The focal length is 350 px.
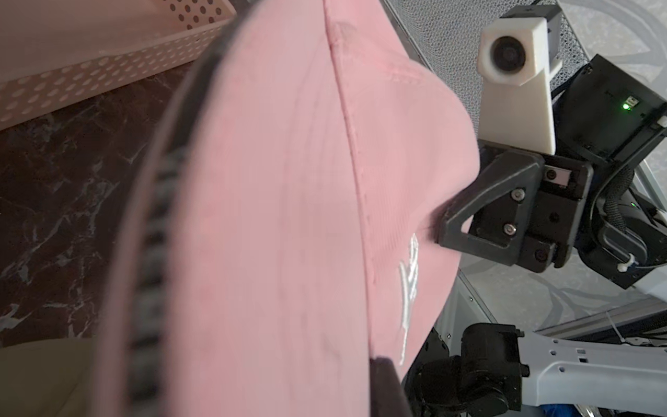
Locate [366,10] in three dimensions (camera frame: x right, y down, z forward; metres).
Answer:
(0.010, -0.057, 0.103)

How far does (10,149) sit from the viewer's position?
0.29 metres

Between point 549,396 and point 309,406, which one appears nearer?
point 309,406

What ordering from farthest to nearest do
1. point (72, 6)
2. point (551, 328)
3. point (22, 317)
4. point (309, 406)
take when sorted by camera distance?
point (551, 328) > point (72, 6) > point (22, 317) > point (309, 406)

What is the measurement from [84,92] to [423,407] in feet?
1.67

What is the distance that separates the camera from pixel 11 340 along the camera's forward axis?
0.25 meters

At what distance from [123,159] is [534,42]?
356mm

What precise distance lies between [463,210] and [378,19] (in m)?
0.11

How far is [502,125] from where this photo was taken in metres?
0.21

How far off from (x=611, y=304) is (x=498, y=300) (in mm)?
209

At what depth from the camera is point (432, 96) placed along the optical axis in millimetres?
119

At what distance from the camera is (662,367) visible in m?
0.36

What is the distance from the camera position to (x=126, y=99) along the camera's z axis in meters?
0.38

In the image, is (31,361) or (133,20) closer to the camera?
(31,361)

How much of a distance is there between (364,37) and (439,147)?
50mm

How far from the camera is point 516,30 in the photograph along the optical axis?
180mm

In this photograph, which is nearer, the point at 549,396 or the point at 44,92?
the point at 44,92

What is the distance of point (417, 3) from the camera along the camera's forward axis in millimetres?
561

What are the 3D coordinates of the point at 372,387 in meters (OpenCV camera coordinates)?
(0.009, 0.036, 0.080)

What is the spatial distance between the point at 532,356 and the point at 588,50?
44.0 centimetres

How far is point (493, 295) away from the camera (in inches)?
30.47

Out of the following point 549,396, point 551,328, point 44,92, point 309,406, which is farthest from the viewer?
point 551,328

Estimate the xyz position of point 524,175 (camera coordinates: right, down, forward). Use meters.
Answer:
(0.110, -0.018, 0.195)
